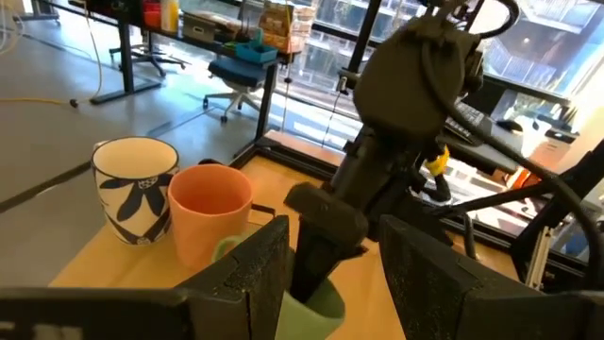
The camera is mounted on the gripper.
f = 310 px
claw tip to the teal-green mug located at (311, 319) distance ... 13.7 cm
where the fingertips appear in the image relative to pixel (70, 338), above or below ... above
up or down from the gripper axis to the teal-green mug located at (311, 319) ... down
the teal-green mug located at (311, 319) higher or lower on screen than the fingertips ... lower
